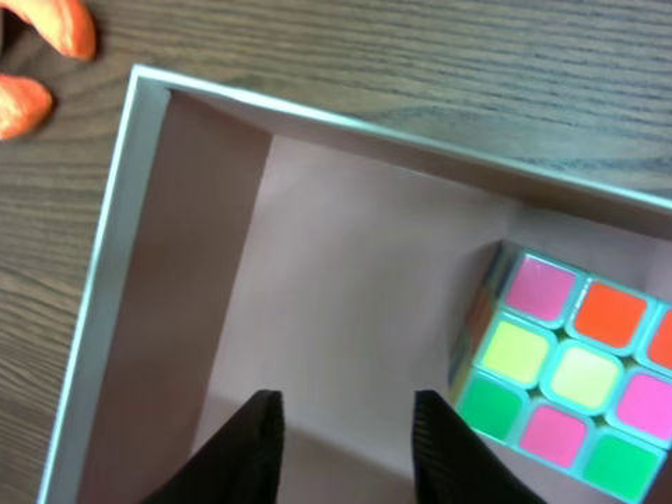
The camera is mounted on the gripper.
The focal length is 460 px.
In the depth comparison of the surface at (212, 332) and the surface at (668, 296), the closer one is the surface at (668, 296).
Measured from the camera, the surface at (301, 65) is 19.8 centimeters away.
The surface at (14, 454) sits 25.0 centimeters from the camera.
Between the surface at (65, 227) and the surface at (640, 223), the one closer to the camera is the surface at (640, 223).
The photo places the surface at (98, 20) at a depth of 22.1 centimeters.
